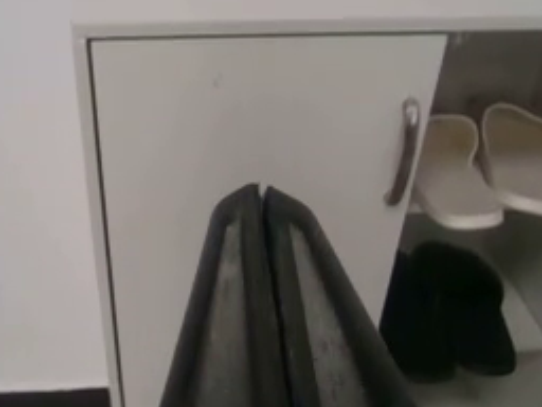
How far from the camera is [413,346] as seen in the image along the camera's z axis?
757mm

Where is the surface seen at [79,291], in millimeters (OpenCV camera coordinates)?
(-253, 116, 884)

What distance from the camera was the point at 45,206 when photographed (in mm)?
800

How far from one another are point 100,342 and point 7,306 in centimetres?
14.0

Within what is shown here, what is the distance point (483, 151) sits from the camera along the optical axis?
2.269ft

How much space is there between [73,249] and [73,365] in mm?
215

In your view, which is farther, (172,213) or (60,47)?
(60,47)

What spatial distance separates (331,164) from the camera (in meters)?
0.51

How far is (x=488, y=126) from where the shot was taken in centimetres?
70.6

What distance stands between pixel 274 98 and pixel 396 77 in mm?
84

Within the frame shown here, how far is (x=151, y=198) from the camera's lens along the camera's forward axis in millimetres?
488

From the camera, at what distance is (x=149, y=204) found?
1.612 feet

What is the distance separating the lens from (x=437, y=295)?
81.5cm

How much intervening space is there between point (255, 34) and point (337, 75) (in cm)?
6.4

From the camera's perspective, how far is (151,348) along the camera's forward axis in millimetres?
578

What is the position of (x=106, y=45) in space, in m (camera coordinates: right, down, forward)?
(-0.101, -0.096, 0.419)

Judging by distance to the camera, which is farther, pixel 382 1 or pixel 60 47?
pixel 60 47

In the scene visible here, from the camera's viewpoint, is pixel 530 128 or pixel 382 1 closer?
pixel 382 1

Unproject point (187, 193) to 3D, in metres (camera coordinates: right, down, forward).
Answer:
(-0.061, -0.006, 0.493)

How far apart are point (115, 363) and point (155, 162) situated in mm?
202

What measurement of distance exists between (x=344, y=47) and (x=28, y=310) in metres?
0.62
